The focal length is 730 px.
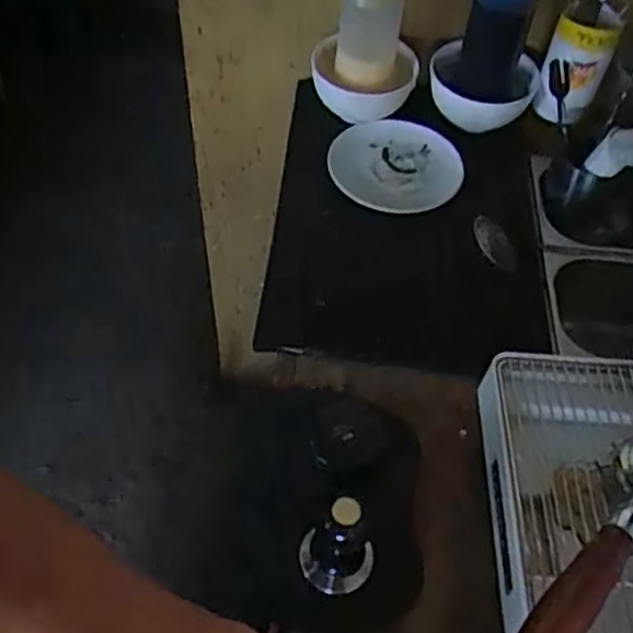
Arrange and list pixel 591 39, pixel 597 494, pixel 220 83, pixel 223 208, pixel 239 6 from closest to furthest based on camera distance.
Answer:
1. pixel 597 494
2. pixel 591 39
3. pixel 239 6
4. pixel 220 83
5. pixel 223 208

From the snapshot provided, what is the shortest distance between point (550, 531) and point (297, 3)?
0.756 m

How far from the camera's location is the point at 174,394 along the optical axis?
4.995ft

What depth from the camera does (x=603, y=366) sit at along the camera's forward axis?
2.097ft

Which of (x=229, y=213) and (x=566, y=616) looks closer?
(x=566, y=616)

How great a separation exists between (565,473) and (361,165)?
0.443m

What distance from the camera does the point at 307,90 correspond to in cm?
99.3

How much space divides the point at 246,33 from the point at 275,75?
0.091 meters

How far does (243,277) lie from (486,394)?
79.2 centimetres

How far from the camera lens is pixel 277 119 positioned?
1.125 metres

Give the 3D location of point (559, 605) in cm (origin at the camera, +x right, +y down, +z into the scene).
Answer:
(15.1, 17.9, 46.2)

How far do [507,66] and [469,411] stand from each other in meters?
0.484

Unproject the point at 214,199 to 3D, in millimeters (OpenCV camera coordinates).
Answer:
(-169, -192, 1197)

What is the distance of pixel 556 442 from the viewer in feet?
2.004

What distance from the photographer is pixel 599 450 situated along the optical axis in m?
0.610

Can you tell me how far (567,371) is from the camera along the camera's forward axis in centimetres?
63.5

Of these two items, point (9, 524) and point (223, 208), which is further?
point (223, 208)

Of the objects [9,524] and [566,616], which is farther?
[566,616]

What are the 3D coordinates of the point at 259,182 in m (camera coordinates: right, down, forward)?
(-0.093, -0.216, 1.173)

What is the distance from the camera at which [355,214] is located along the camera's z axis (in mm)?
813

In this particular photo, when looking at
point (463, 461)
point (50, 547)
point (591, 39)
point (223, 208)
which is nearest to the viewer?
point (50, 547)

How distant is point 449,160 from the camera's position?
87.5 centimetres

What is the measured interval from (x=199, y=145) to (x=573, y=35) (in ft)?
1.837
